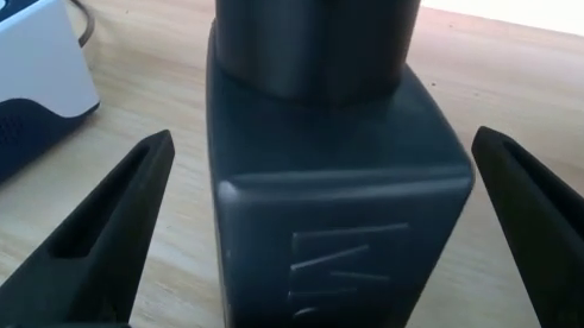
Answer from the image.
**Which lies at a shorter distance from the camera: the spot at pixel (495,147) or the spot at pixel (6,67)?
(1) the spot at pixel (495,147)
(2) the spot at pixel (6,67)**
(1) the spot at pixel (495,147)

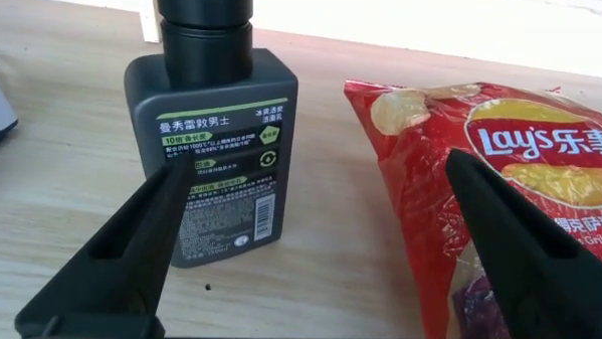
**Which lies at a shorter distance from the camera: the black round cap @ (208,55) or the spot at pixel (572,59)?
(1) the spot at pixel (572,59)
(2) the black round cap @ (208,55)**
(2) the black round cap @ (208,55)

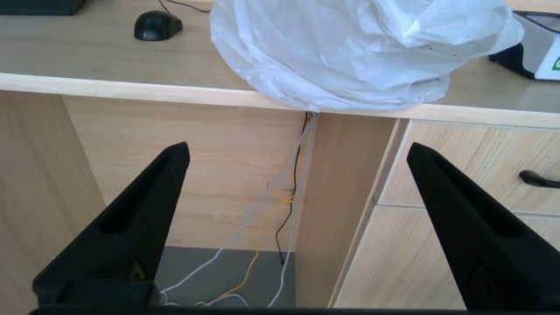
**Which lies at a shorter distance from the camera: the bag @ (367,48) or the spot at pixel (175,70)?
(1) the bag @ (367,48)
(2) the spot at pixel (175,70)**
(1) the bag @ (367,48)

